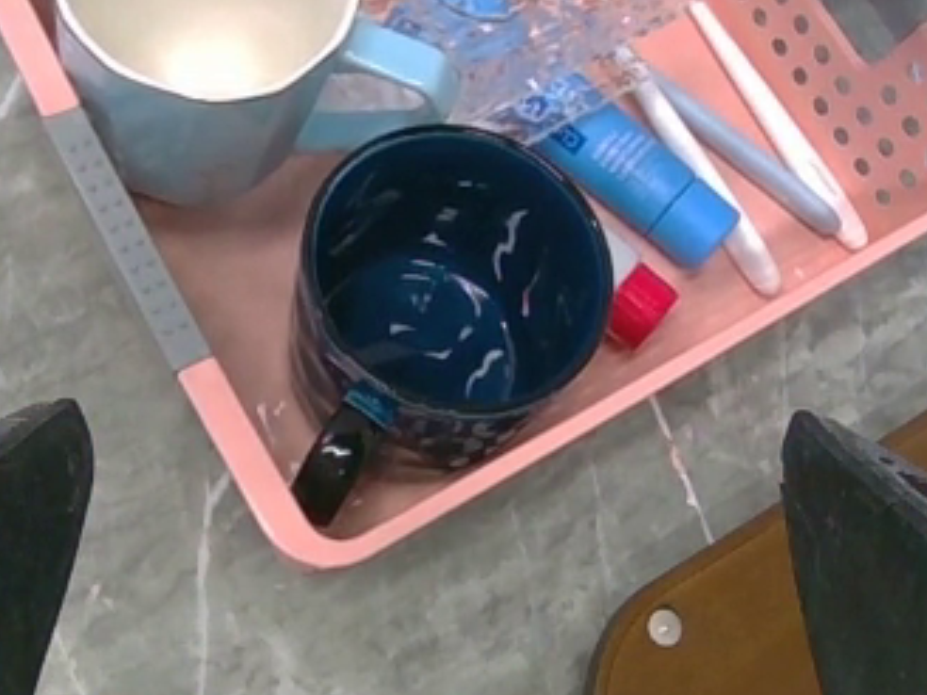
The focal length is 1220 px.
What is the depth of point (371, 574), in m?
0.39
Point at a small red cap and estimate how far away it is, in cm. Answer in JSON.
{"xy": [642, 303], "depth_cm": 42.4}
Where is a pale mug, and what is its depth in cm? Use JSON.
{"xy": [190, 4], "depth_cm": 33.8}
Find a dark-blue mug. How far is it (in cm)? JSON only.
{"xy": [450, 300], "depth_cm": 40.6}
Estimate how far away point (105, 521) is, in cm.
37.6
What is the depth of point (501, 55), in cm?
36.0
